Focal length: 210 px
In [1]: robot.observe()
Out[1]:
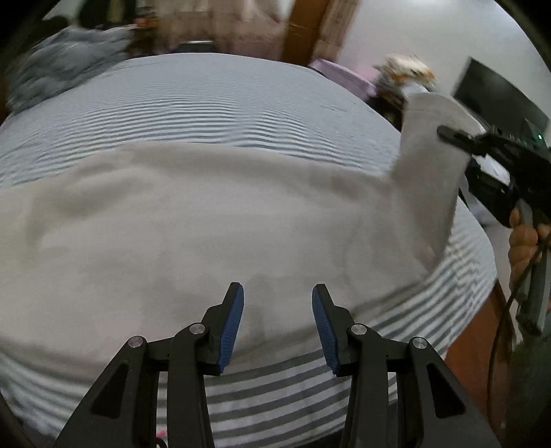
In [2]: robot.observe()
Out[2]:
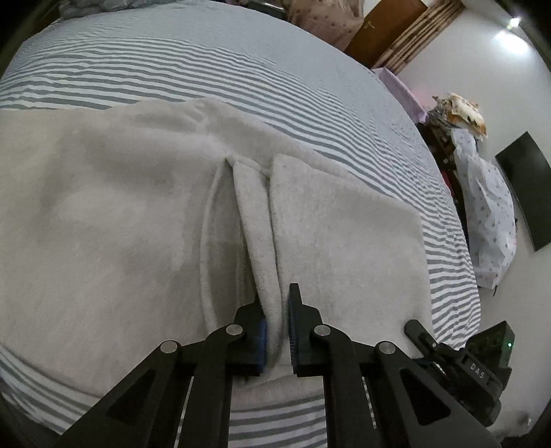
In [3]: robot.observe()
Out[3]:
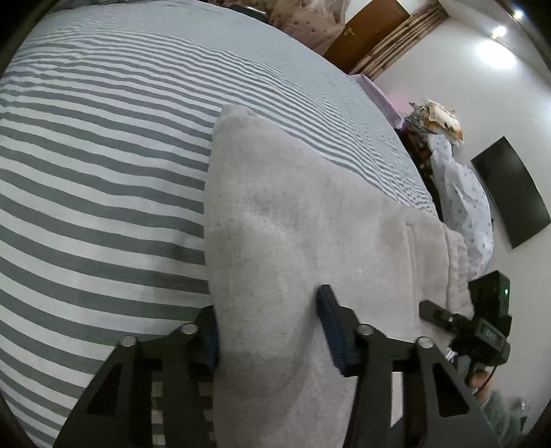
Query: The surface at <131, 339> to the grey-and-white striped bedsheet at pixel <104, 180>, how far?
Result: 9.6 cm
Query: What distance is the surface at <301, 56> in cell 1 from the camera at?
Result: 255.1 cm
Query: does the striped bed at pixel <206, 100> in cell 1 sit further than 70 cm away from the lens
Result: no
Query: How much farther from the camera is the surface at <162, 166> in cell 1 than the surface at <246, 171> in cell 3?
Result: 8.3 cm
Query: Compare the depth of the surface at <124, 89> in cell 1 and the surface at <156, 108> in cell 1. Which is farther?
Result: the surface at <124, 89> in cell 1
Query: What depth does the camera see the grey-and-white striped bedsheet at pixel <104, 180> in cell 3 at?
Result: 9.6 cm
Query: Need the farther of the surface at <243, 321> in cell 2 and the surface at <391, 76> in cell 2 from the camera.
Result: the surface at <391, 76> in cell 2
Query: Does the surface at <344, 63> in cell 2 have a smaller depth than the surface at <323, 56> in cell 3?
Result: yes
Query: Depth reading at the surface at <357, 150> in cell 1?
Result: 37.4 cm
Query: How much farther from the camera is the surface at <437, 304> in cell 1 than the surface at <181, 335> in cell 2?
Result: 10.1 cm
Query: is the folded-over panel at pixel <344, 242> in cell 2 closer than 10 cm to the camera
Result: no
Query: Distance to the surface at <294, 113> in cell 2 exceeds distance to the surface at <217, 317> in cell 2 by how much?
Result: 14.7 cm
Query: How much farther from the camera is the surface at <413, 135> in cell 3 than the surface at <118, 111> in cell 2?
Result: 142.1 cm
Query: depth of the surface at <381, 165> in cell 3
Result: 38.8 cm
